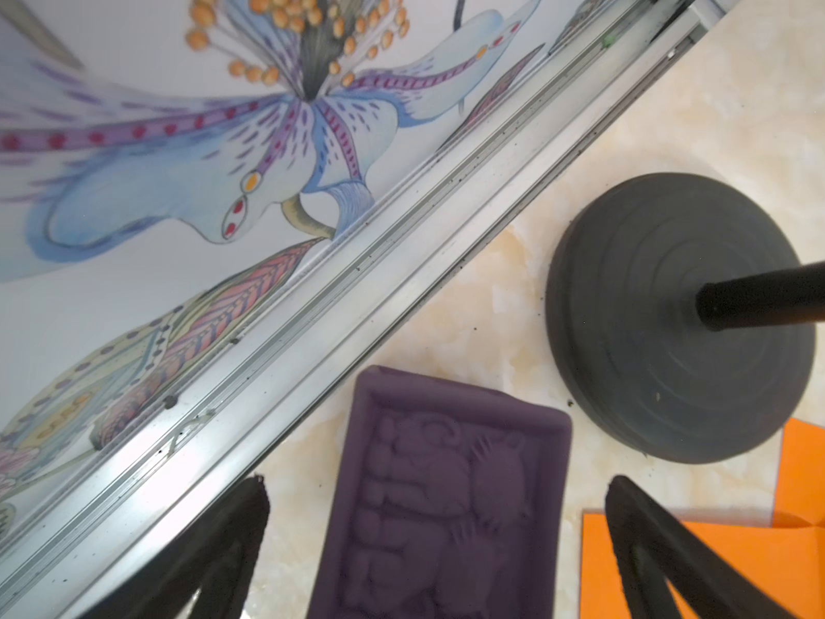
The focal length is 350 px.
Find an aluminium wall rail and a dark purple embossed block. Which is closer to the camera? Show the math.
Aluminium wall rail: pixel (322, 347), depth ≈ 18.0 cm
Dark purple embossed block: pixel (446, 508), depth ≈ 7.7 cm
Depths: 7.7 < 18.0
Answer: dark purple embossed block
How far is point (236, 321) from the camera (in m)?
0.170
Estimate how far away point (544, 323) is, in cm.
14.2
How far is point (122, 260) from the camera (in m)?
0.094
